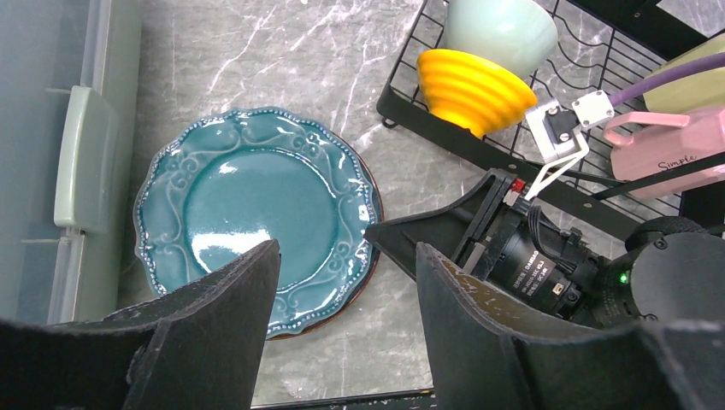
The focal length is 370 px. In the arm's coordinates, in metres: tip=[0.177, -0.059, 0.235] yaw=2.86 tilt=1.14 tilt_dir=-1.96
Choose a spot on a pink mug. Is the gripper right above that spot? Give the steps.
Pink mug: pixel (680, 138)
Where the gripper would land: (302, 276)
Gap right in the image: about 0.368 m
Gap up in the image: about 0.144 m
Image right, in the arm's axes = (cos(yaw), sin(yaw)) = (cos(2.86), sin(2.86)) = (-0.961, 0.278)
Image up, in the arm's axes = (-sin(yaw), cos(yaw)) = (-0.278, -0.961)
Move = gap right * image right + gap up * image up = 0.368 * (-0.961, 0.278) + 0.144 * (-0.278, -0.961) = (-0.394, -0.036) m
Goal = tip + move = (0.177, -0.059) + (-0.394, -0.036) = (-0.217, -0.095) m
Distance to move = sqrt((-0.394)^2 + (-0.036)^2) = 0.396 m
Lined up (within 0.02 m)? 0.396 >= 0.02, so no
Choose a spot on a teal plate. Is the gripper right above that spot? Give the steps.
Teal plate: pixel (257, 178)
Where the gripper would land: (302, 276)
Gap right in the image: about -0.046 m
Gap up in the image: about 0.089 m
Image right, in the arm's axes = (cos(yaw), sin(yaw)) = (cos(2.86), sin(2.86)) = (-0.961, 0.278)
Image up, in the arm's axes = (-sin(yaw), cos(yaw)) = (-0.278, -0.961)
Move = gap right * image right + gap up * image up = -0.046 * (-0.961, 0.278) + 0.089 * (-0.278, -0.961) = (0.019, -0.098) m
Goal = tip + move = (0.177, -0.059) + (0.019, -0.098) = (0.196, -0.157) m
Distance to move = sqrt(0.019^2 + (-0.098)^2) = 0.100 m
Lined up (within 0.02 m)? 0.100 >= 0.02, so no
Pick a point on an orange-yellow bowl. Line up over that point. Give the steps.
Orange-yellow bowl: pixel (476, 94)
Where the gripper would land: (302, 276)
Gap right in the image: about 0.138 m
Gap up in the image: about 0.160 m
Image right, in the arm's axes = (cos(yaw), sin(yaw)) = (cos(2.86), sin(2.86)) = (-0.961, 0.278)
Image up, in the arm's axes = (-sin(yaw), cos(yaw)) = (-0.278, -0.961)
Move = gap right * image right + gap up * image up = 0.138 * (-0.961, 0.278) + 0.160 * (-0.278, -0.961) = (-0.177, -0.115) m
Goal = tip + move = (0.177, -0.059) + (-0.177, -0.115) = (0.000, -0.174) m
Distance to move = sqrt((-0.177)^2 + (-0.115)^2) = 0.211 m
Already lined up (within 0.02 m)? 0.211 >= 0.02, so no
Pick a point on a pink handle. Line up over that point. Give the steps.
Pink handle: pixel (638, 117)
Where the gripper would land: (302, 276)
Gap right in the image: about 0.349 m
Gap up in the image: about 0.178 m
Image right, in the arm's axes = (cos(yaw), sin(yaw)) = (cos(2.86), sin(2.86)) = (-0.961, 0.278)
Image up, in the arm's axes = (-sin(yaw), cos(yaw)) = (-0.278, -0.961)
Move = gap right * image right + gap up * image up = 0.349 * (-0.961, 0.278) + 0.178 * (-0.278, -0.961) = (-0.385, -0.074) m
Goal = tip + move = (0.177, -0.059) + (-0.385, -0.074) = (-0.208, -0.133) m
Distance to move = sqrt((-0.385)^2 + (-0.074)^2) = 0.392 m
Already lined up (within 0.02 m)? 0.392 >= 0.02, so no
